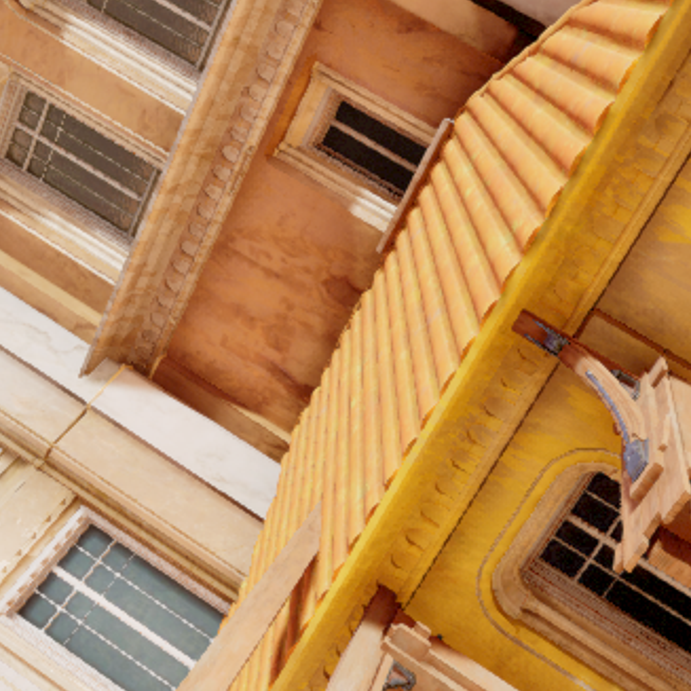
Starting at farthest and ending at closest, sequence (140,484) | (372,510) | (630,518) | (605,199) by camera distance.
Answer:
(140,484) → (372,510) → (605,199) → (630,518)

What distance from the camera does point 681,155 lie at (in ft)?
12.1

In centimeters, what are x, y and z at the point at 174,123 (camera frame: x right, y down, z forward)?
(-182, -245, 744)

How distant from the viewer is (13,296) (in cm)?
871

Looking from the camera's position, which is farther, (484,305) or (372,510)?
(372,510)

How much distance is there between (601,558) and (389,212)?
3.84 meters

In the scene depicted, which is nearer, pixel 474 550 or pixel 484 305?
pixel 484 305

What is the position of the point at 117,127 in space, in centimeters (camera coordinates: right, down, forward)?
(-248, -247, 773)

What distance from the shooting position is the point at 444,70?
20.5 ft

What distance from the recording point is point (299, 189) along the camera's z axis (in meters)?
7.28

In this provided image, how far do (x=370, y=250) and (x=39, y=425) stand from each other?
4.06 metres

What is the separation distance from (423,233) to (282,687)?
3.64 m

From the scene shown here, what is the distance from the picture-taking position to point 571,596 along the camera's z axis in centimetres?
552

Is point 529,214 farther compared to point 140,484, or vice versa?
point 140,484

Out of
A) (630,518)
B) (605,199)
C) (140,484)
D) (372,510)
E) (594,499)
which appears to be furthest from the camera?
(140,484)

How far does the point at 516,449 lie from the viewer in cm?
492

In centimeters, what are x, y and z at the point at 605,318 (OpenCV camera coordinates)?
(171, -18, 425)

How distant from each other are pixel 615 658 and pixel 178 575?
15.1 feet

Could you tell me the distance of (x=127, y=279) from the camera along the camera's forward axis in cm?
779

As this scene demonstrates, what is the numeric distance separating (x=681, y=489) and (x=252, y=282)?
5.75 m

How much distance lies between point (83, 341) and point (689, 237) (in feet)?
22.6

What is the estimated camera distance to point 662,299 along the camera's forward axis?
4.16 m

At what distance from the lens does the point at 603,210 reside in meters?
3.92
